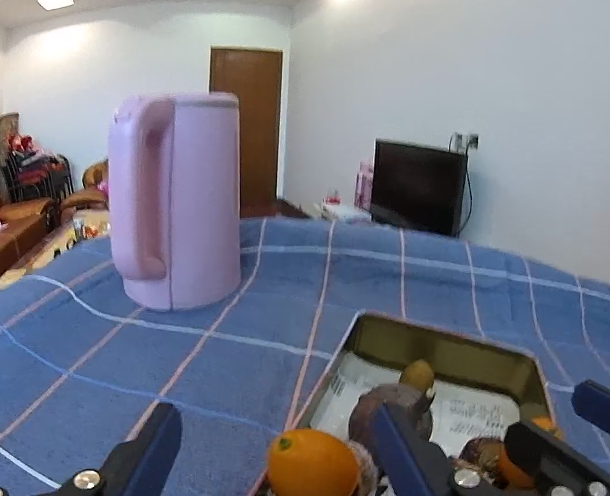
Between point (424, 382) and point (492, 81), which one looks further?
point (492, 81)

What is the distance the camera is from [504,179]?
1.45 m

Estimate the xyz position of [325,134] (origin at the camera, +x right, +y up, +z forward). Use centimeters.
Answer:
(20.6, 109.1, 328.0)

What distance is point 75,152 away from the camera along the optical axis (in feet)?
11.24

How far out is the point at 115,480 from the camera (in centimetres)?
5.9

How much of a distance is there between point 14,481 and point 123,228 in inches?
7.91

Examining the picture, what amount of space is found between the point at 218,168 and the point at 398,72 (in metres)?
2.25

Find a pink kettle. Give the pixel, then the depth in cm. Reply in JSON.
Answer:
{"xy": [177, 200], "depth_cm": 30.8}

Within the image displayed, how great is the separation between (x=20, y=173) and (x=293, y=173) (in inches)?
122.51

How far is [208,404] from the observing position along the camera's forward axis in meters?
0.21

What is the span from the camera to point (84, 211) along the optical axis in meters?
2.64

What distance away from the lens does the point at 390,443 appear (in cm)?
8.8

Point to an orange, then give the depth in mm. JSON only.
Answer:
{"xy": [312, 478], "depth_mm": 108}

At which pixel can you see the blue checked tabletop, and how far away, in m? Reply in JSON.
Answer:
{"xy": [55, 385], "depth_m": 0.199}

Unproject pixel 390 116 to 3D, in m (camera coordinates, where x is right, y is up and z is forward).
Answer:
(0.590, 0.920, 2.276)

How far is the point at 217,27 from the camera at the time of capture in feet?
12.01

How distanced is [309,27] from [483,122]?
2774mm

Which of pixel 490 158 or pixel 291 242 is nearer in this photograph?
pixel 291 242

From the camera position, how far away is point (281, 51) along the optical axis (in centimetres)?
403.0

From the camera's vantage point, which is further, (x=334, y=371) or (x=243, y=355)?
(x=243, y=355)
